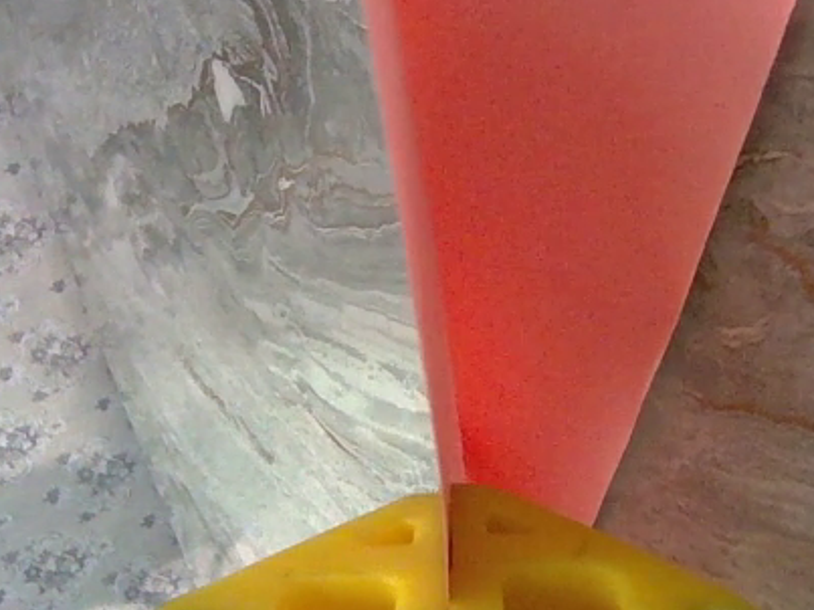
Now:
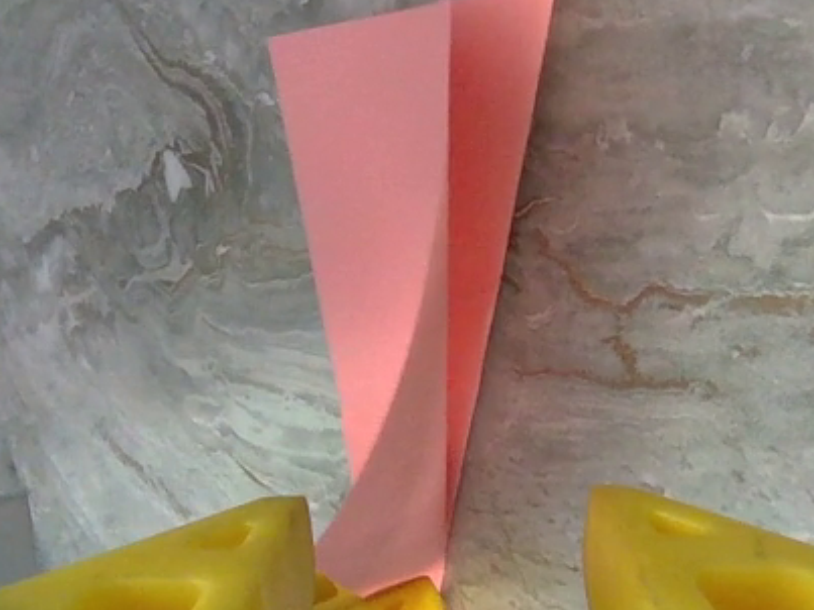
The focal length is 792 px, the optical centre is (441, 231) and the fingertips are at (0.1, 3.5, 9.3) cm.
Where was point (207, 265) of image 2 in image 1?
[270, 200]
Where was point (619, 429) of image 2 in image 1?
out of view
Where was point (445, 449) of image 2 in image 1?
[587, 475]
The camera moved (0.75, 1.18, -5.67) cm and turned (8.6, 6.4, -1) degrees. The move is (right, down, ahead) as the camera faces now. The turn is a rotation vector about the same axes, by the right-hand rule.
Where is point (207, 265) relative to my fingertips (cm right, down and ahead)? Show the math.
In image 1: (270, 200)
Lens distortion: small
Without the rotation = (270, 200) rotated by (-8.6, -6.4, 1) degrees = (173, 316)
Parallax in y = 316 - 265 = 51 px
Pixels from centre = 316 - 231 = 85 px
Depth = (focal length * move down - pixels from centre * move ahead) / parallax = (792 * 1.18 - 85 * (-5.67)) / 51 = (934.56 - (-481.95)) / 51 = 1416.51 / 51 = 27.8 cm
Right of the camera = (x - centre x) * depth / focal length = (207 - 441) * 27.8 / 792 = -8.2 cm
Down from the camera = (y - centre y) * depth / focal length = (265 - 231) * 27.8 / 792 = 1.2 cm
From the fingertips = (right, down, depth) - fingertips = (-8.2, 1.2, 27.8) - (0.1, 3.5, 9.3) = (-8.3, -2.3, 18.5) cm
Between the fingers? no
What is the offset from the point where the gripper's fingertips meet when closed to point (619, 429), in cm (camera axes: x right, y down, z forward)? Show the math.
In image 1: out of view, so can't triangulate
Estimated depth ≈ 15.0 cm
Right of the camera = (x - centre x) * depth / focal length = (619 - 441) * 15.0 / 792 = 3.4 cm
Down from the camera = (y - centre y) * depth / focal length = (429 - 231) * 15.0 / 792 = 3.8 cm
From the fingertips = (right, down, depth) - fingertips = (3.4, 3.8, 15.0) - (0.1, 3.5, 9.3) = (3.3, 0.3, 5.7) cm
Between the fingers? no
